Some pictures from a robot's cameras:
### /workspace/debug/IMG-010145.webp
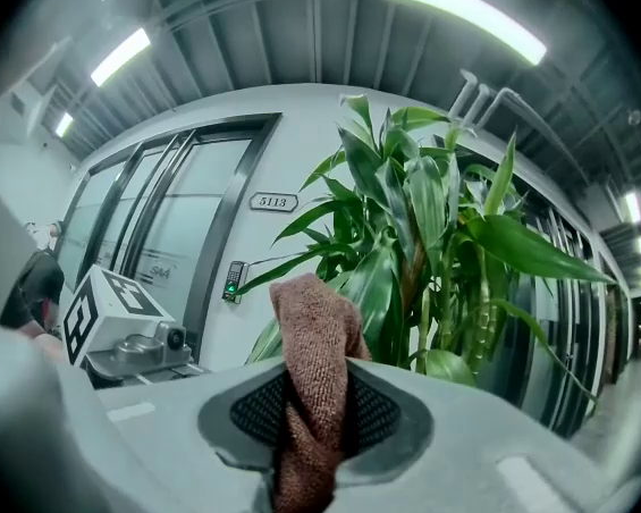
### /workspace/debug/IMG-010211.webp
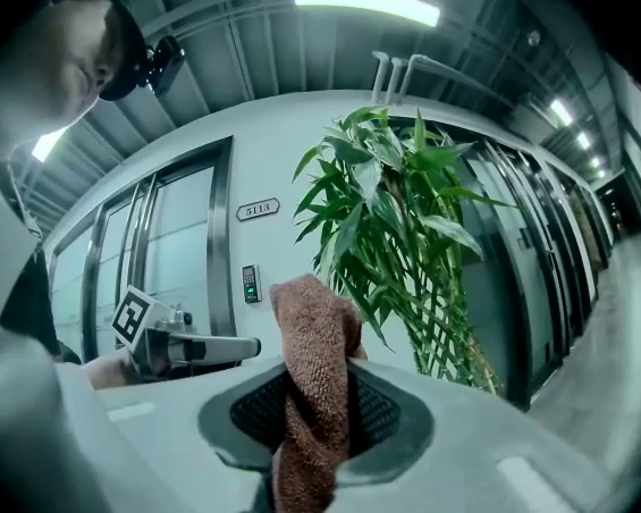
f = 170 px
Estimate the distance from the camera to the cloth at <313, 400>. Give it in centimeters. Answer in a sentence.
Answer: Seen from the camera, the cloth at <313, 400> lies at a depth of 6.7 cm.
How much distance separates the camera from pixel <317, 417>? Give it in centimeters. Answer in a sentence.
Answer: Pixel <317, 417> is at a depth of 6.5 cm.
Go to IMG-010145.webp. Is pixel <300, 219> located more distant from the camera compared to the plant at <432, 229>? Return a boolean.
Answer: True
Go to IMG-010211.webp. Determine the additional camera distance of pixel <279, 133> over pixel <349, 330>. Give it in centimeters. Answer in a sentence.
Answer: The difference in camera distance, pixel <279, 133> minus pixel <349, 330>, is 110.7 cm.
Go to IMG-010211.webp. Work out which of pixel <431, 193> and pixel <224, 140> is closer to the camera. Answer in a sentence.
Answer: From the camera's viewpoint, the closer of pixel <431, 193> and pixel <224, 140> is pixel <431, 193>.
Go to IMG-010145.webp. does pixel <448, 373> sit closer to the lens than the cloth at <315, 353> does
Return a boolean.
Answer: False
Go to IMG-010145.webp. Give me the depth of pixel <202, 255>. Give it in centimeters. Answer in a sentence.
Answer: The image puts pixel <202, 255> at a depth of 77.7 cm.
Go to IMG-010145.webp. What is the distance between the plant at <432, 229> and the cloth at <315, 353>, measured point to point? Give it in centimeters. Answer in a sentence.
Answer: The distance of the plant at <432, 229> from the cloth at <315, 353> is about 17.3 cm.
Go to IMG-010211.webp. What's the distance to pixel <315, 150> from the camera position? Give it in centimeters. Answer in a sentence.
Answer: Looking through the camera, pixel <315, 150> is about 58.8 cm away.
